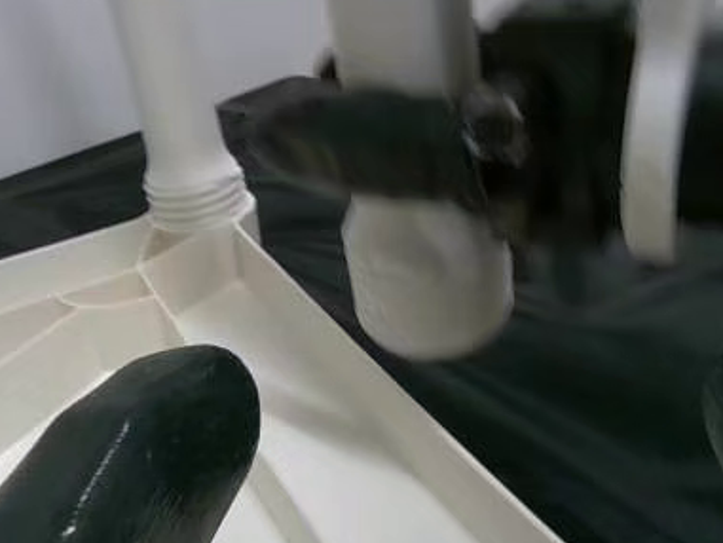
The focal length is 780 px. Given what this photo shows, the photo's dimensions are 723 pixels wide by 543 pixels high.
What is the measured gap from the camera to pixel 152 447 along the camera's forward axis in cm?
7.3

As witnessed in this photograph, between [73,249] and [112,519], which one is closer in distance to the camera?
[112,519]

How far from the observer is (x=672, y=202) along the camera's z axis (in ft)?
0.492

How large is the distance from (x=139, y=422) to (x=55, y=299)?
11.03 inches

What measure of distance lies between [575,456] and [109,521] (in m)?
0.212

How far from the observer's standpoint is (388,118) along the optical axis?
0.167m

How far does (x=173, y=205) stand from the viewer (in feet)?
1.193

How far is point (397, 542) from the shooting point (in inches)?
8.82

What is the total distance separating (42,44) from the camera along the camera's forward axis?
0.539m

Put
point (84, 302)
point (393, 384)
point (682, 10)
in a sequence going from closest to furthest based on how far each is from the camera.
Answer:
1. point (682, 10)
2. point (393, 384)
3. point (84, 302)

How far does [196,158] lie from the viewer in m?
0.361

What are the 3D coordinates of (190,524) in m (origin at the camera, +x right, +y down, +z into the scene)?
(-0.017, 0.026, 0.078)

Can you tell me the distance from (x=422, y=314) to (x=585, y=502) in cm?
8.3

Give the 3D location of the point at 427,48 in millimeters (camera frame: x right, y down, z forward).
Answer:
(15, -48, 168)

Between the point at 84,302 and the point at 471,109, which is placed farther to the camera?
the point at 84,302

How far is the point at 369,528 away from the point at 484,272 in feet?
0.287

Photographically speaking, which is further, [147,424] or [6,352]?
[6,352]

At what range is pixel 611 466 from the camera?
0.804ft

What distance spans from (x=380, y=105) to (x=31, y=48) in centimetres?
44.1

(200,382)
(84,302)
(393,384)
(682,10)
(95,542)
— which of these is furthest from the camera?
(84,302)

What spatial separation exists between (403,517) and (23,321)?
7.27 inches

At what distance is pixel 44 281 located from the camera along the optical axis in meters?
0.343

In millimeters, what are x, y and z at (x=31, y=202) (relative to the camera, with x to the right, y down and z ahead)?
(-200, -42, 489)
